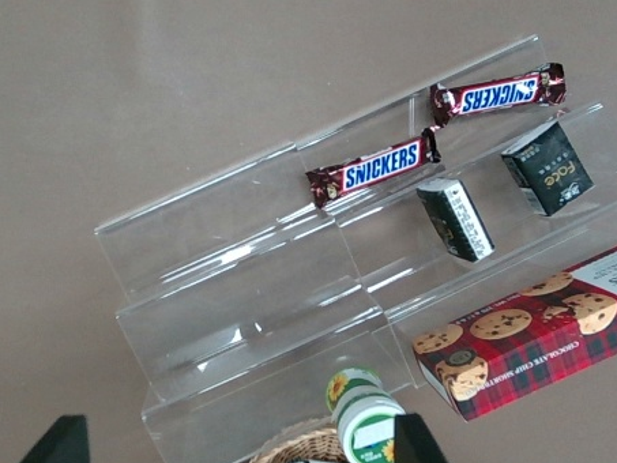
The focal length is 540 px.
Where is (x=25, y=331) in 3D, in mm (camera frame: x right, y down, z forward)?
(-301, 106, 561)

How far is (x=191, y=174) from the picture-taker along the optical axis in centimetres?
56.1

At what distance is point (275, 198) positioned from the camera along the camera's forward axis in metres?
0.57

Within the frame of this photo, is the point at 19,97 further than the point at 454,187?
Yes

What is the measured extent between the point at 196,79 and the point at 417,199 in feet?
0.87

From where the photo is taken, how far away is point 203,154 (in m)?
0.56

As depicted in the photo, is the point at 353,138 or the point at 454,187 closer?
the point at 454,187

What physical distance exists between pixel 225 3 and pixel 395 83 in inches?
7.64

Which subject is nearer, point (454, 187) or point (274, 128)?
point (454, 187)

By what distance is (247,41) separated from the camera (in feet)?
1.82

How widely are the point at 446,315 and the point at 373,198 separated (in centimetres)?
14.8

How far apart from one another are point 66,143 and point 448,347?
421 mm

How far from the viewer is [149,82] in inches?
21.61

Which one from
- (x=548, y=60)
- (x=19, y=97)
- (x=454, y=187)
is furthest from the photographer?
(x=548, y=60)

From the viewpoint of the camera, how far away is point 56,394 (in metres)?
0.57

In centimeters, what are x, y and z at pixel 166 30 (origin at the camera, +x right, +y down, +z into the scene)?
(-14.4, -20.5, 54.6)

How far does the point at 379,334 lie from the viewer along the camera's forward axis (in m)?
0.48

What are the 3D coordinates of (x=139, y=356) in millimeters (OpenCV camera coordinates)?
(-183, 135, 577)

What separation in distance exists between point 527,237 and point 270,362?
0.31 metres

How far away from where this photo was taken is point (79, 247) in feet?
1.83

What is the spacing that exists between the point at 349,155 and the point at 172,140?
0.612 feet

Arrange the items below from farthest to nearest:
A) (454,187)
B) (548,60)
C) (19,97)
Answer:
(548,60), (19,97), (454,187)

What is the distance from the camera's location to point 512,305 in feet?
1.64
